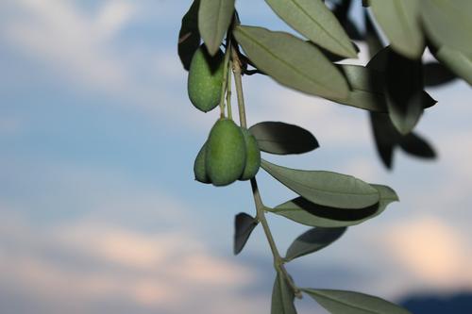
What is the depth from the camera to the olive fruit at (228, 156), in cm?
33.0
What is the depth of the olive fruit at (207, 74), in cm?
34.0
